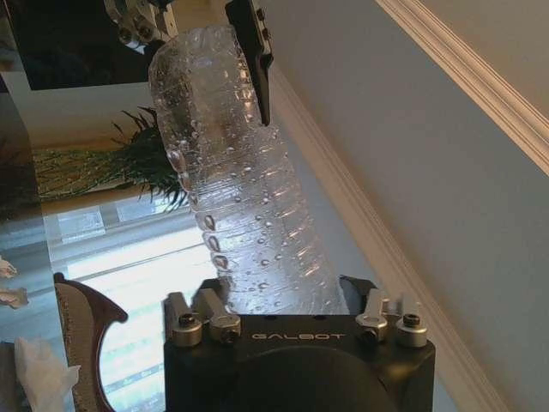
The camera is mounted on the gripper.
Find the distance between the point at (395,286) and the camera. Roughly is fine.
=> I'd estimate 193 centimetres.
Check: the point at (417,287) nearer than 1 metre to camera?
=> No
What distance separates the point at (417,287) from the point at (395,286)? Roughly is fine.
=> I get 12 centimetres.
